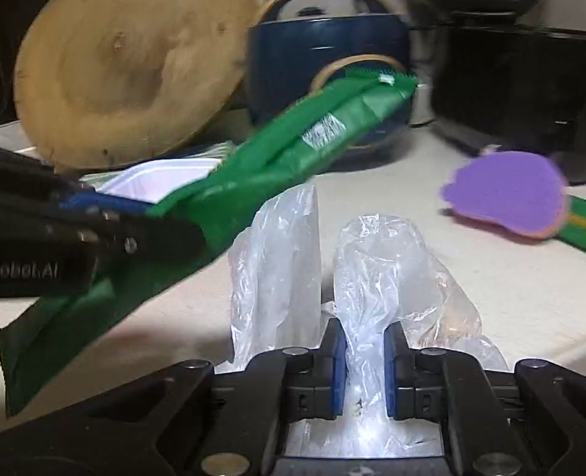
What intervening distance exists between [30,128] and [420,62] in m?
0.633

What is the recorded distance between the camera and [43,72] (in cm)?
60.6

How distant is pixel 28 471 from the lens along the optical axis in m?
0.051

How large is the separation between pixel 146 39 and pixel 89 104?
12.6 cm

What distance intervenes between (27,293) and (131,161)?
55.5 cm

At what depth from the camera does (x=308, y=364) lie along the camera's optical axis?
0.326 feet

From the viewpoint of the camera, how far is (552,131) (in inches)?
16.89

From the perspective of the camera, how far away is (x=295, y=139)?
188mm

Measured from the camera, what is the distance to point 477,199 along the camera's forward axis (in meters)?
0.385

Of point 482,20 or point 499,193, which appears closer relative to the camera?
point 499,193

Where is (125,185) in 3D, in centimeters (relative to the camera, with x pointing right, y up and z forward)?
(-17.4, 5.2, 45.5)

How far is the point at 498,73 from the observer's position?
1.508 ft

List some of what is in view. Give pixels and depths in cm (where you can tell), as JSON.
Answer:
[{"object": "purple sponge", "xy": [507, 195], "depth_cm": 36.6}, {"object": "black open-lidded cooker", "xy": [541, 93], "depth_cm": 42.0}, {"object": "crumpled clear plastic bag", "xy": [386, 272]}, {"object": "round wooden board", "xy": [127, 68], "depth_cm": 60.8}, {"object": "blue cooker", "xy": [331, 50], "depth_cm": 47.5}]

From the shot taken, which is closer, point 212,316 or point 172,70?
point 212,316

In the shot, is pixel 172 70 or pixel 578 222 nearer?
pixel 578 222

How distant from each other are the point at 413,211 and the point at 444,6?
1.283ft

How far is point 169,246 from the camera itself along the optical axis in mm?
162

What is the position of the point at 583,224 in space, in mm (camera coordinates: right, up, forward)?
(243, 11, 334)
